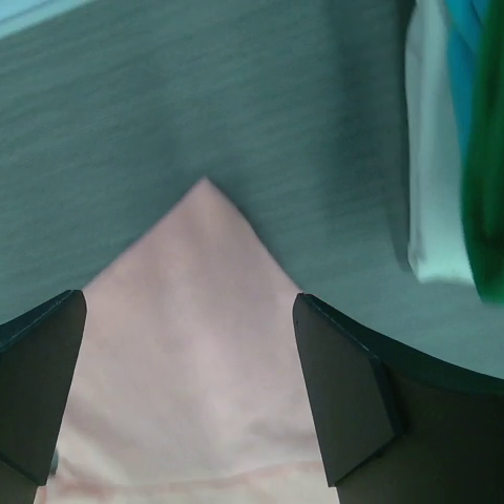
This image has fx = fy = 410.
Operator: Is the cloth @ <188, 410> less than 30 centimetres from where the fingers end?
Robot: yes
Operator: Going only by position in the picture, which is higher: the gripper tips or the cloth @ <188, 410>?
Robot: the gripper tips
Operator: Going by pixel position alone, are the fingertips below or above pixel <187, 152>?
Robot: below
